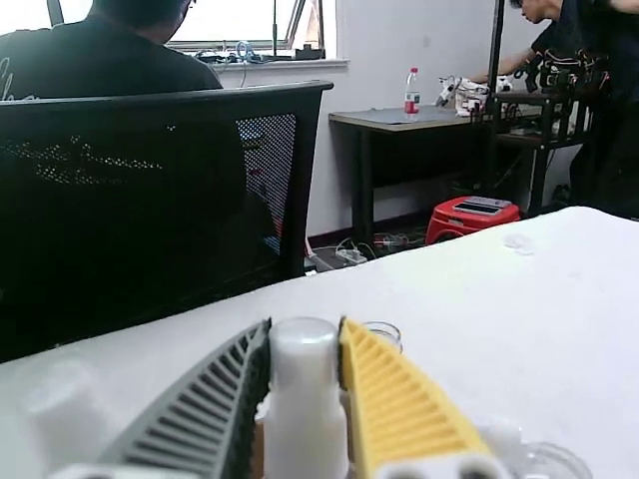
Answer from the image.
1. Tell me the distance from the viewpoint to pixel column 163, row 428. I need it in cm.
8.5
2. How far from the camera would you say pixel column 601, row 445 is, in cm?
26.2
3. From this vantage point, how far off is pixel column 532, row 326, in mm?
380
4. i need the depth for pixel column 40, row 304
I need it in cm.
53.4
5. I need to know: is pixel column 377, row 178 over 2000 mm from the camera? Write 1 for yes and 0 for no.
1
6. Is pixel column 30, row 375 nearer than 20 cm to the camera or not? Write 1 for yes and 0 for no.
0
